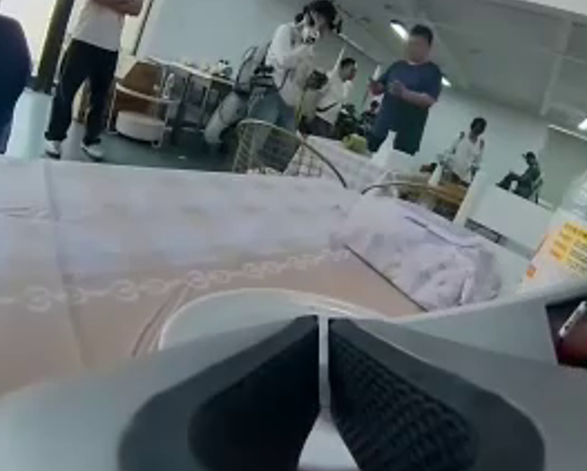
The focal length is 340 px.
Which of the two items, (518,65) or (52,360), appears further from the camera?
(518,65)

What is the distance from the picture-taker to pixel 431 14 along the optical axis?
11.257ft

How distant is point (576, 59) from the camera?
2.623 meters

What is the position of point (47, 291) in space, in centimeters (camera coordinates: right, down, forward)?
(-13.3, 3.5, 16.9)

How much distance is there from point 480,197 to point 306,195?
49.5 centimetres

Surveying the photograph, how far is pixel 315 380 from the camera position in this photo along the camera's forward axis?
0.111m

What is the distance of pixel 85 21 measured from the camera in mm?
1646

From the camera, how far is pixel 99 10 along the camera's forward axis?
1630 millimetres

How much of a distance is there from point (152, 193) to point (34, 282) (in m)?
0.167

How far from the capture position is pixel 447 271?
279 millimetres

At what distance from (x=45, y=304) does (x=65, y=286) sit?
0.018m

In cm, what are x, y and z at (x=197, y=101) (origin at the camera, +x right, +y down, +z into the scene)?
(-96.5, -127.4, 307.0)

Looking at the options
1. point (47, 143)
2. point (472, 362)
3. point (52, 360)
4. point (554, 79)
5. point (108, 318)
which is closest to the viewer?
point (472, 362)

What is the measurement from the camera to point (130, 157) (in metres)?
2.453

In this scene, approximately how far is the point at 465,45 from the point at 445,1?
985mm

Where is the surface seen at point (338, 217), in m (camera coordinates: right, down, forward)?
(0.059, -0.023, 0.445)

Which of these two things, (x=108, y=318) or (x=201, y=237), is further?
(x=201, y=237)

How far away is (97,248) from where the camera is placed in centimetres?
21.7

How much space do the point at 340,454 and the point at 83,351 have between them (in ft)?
0.400

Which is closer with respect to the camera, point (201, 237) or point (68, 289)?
point (68, 289)

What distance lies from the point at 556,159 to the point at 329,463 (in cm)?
531.9

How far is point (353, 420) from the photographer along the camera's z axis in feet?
0.334

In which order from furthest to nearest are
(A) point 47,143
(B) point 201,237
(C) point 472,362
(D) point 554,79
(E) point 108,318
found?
(D) point 554,79 → (A) point 47,143 → (B) point 201,237 → (E) point 108,318 → (C) point 472,362
